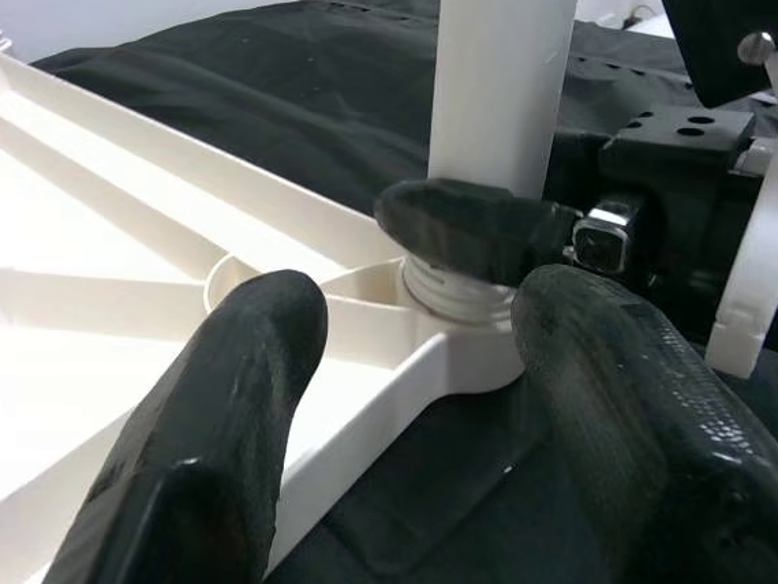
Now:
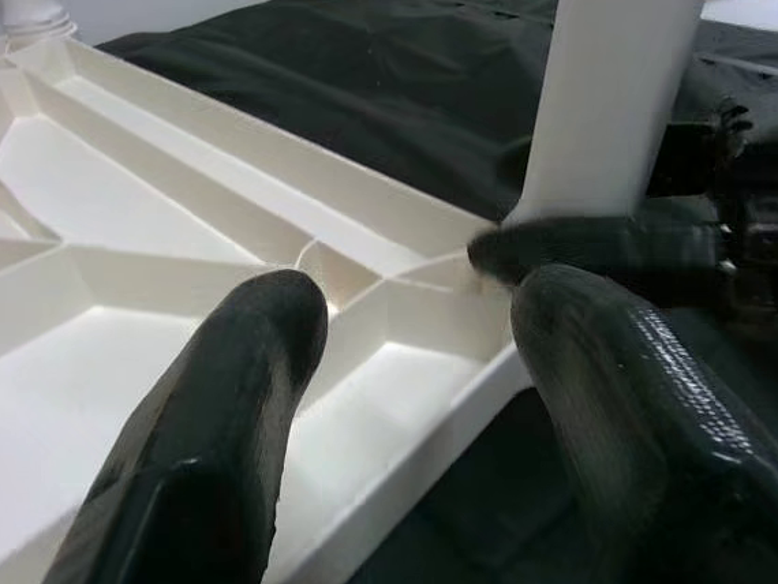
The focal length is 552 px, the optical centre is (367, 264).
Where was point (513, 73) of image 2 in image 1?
hidden
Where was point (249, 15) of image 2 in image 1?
[194, 29]
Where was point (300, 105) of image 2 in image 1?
[238, 118]
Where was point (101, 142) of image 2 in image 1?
[29, 159]
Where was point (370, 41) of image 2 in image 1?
[313, 53]
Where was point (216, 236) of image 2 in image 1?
[141, 251]
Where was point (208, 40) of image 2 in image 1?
[150, 54]
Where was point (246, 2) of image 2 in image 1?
[192, 15]
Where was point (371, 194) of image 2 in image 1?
[295, 205]
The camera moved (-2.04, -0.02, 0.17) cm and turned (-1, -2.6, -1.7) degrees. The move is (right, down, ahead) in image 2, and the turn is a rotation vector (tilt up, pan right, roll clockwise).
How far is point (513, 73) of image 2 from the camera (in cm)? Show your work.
In image 1: hidden, so can't triangulate
Depth by eye ≈ 37.9 cm
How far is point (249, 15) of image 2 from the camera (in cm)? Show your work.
In image 1: (194, 29)
Lens distortion: small
With the camera's turn undone = (194, 29) rotated by (1, 2.6, 1.7) degrees = (227, 16)
Parallax in x = 227 - 249 = -22 px
Pixels from centre = 227 - 367 = -140 px
Depth = (focal length * move right - pixels from centre * move ahead) / parallax = (552 * (-2.04) - (-140) * 0.17) / (-22) = (-1126.08 - (-23.8)) / (-22) = -1102.28 / (-22) = 50.1 cm
